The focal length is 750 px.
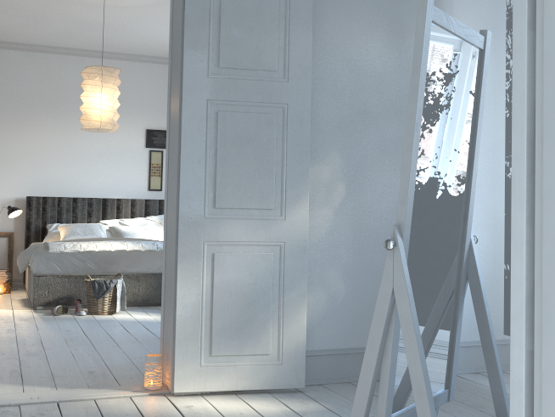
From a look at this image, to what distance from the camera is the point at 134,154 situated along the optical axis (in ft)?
30.7

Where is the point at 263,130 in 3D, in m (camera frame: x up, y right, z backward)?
(0.40, -0.07, -3.88)

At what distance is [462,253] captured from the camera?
7.48 ft

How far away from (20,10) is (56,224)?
2561 mm

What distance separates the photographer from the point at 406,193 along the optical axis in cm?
190

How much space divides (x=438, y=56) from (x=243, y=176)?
1.98m

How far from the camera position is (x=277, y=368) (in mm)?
3891

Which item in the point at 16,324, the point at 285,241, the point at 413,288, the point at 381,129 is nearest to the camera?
the point at 413,288

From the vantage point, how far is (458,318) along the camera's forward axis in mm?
2289

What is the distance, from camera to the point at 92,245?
7127 millimetres

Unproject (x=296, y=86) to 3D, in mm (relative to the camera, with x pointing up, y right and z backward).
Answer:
(639, 100, -3910)

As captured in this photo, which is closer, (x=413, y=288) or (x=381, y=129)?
(x=413, y=288)

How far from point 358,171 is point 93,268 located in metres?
3.63

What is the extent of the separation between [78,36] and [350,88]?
16.6 ft

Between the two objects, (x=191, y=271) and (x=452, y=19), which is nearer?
(x=452, y=19)

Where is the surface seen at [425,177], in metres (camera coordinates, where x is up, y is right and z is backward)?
(0.08, 0.40, -2.00)

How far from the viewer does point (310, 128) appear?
3.93 m

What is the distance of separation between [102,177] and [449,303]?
7498 mm

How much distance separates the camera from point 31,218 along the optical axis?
347 inches

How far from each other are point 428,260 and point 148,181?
7.63 metres

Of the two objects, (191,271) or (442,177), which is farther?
(191,271)

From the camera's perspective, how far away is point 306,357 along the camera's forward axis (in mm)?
4095

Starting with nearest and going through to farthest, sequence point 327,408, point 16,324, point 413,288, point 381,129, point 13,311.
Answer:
point 413,288
point 327,408
point 381,129
point 16,324
point 13,311
